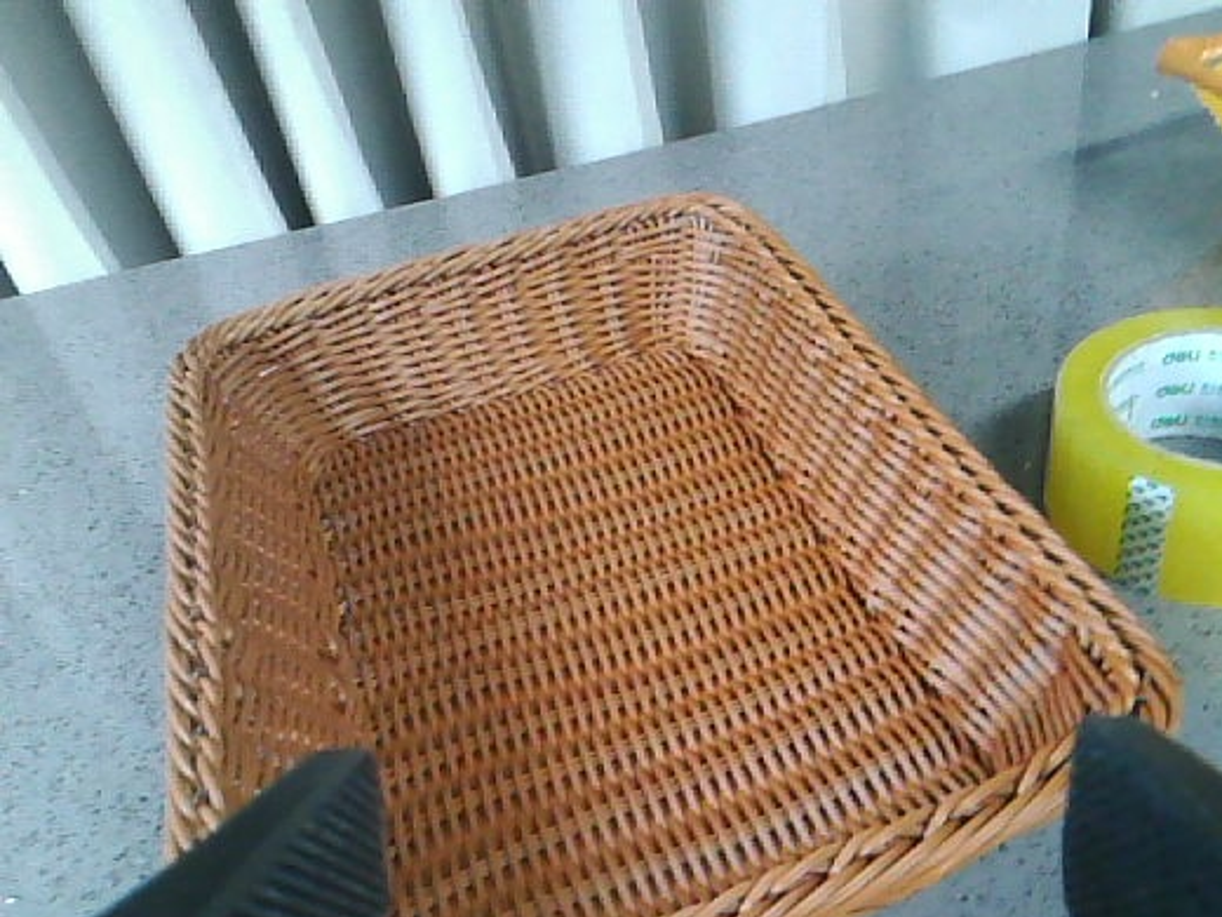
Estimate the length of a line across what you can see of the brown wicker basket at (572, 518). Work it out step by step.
True size ≈ 24.0 cm
Opposite edges: (170, 777), (964, 439)
Size in pixels = √((964 − 170)² + (777 − 439)²) = 863 px
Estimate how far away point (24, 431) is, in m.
0.538
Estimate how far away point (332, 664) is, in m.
0.381
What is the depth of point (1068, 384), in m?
0.408
